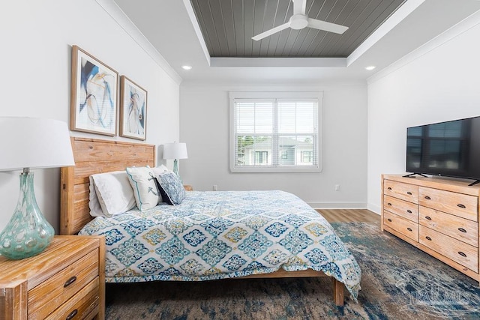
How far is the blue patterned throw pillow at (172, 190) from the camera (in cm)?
232.2
